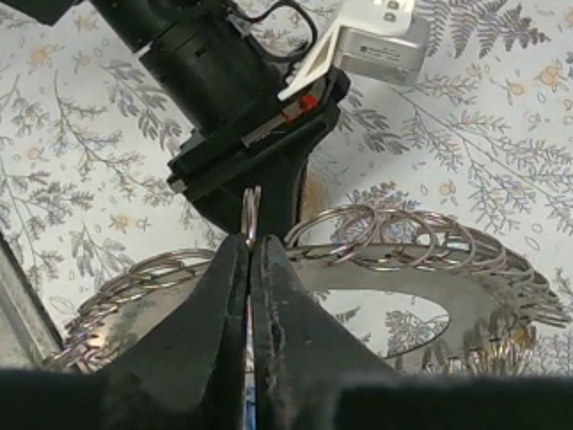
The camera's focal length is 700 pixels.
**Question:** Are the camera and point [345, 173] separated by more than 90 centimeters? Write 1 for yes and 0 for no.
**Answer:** 0

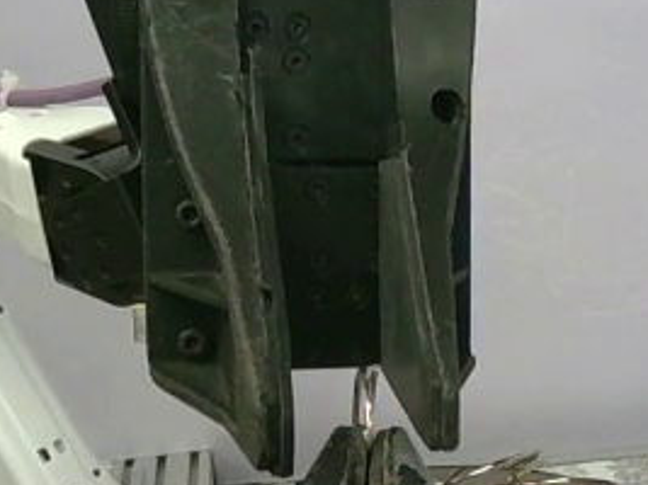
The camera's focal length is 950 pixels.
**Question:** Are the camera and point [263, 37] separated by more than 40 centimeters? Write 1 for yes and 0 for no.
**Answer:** 0

